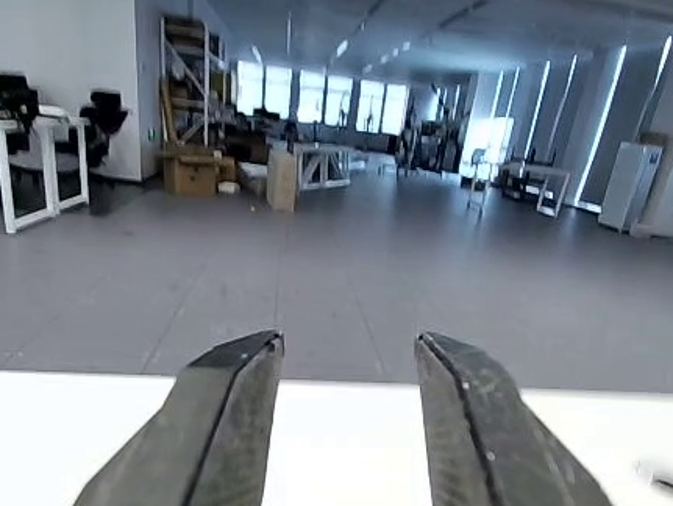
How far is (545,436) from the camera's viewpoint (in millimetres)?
60

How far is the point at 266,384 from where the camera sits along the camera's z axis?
8.3 centimetres

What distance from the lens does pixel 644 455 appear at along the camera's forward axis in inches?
16.13

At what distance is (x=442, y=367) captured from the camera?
7.6cm

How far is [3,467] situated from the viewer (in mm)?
328

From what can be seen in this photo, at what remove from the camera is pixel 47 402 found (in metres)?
0.403

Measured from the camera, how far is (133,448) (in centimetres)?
5.9

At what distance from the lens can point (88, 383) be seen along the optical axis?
1.422 ft

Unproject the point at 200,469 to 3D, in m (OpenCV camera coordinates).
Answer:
(-0.017, 0.027, 0.056)

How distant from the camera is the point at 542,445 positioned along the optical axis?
5.8cm
